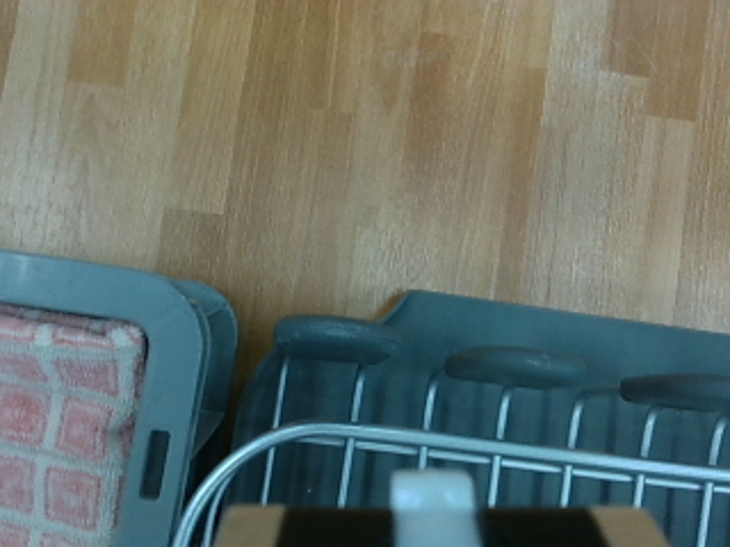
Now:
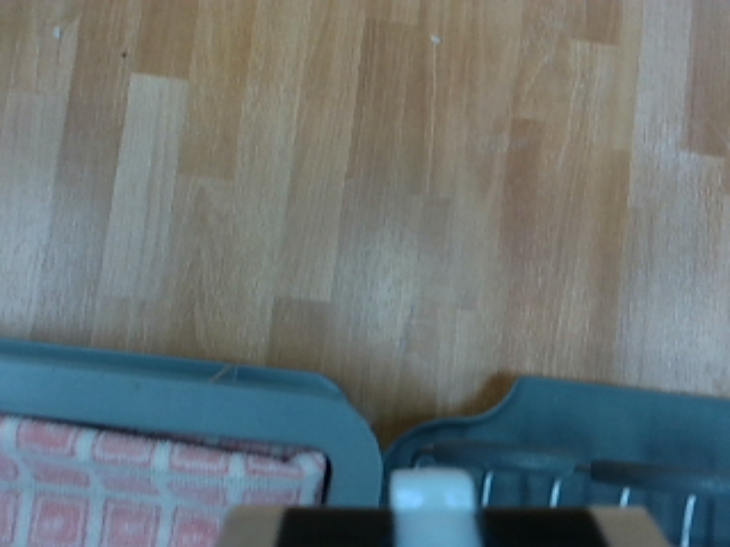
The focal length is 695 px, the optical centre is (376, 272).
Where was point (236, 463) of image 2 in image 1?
[42, 332]
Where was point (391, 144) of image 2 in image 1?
[291, 55]
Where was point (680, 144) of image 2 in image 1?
[600, 63]
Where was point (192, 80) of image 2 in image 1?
out of view
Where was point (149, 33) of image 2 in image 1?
out of view
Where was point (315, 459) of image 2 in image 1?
[130, 332]
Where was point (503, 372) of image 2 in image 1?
[402, 290]
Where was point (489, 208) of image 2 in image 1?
[393, 124]
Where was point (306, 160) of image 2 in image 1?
[202, 69]
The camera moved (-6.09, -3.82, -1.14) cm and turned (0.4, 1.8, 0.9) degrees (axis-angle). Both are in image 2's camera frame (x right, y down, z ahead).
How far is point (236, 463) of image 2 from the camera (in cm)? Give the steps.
Same point in image 1: (42, 332)
Lens distortion: small
Without the rotation = (42, 332) rotated by (-0.4, -1.8, -0.9) degrees = (16, 343)
Parallax in x = 16 - 236 = -220 px
Pixels from centre = 16 - 376 = -360 px
Depth = (focal length × move right - pixels from centre × move ahead) / parallax = (695 × (-6.09) - (-360) × (-1.14)) / (-220) = (-4232.55 - 410.4) / (-220) = -4642.95 / (-220) = 21.1 cm
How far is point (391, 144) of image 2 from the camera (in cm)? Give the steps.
Same point in image 1: (291, 55)
Lens distortion: small
Without the rotation = (291, 55) rotated by (-0.4, -1.8, -0.9) degrees = (266, 61)
Parallax in x = 266 - 391 = -125 px
Pixels from centre = 266 - 376 = -110 px
Depth = (focal length × move right - pixels from centre × move ahead) / parallax = (695 × (-6.09) - (-110) × (-1.14)) / (-125) = (-4232.55 - 125.4) / (-125) = -4357.95 / (-125) = 34.9 cm
